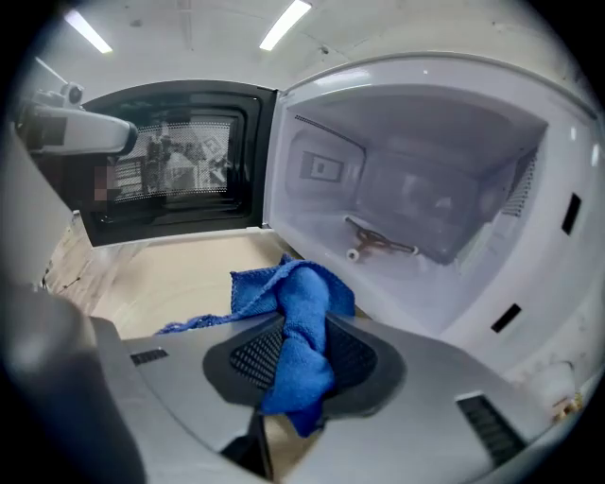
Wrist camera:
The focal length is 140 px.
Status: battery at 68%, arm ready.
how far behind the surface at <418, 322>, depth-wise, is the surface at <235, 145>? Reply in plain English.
The gap is 90 mm.
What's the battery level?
The battery is at 68%.
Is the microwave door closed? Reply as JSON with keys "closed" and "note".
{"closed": false, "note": "The microwave door is open."}
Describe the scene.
A gripper holds a crumpled piece of fabric in front of a white microwave. The microwave's interior is visible, with a roller support inside and no glass plate on it. Bright strip lights shine on the ceiling above.
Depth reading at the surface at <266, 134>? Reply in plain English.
About 187 mm from the camera.
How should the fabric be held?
Pinch it firmly so it doesn't slip.
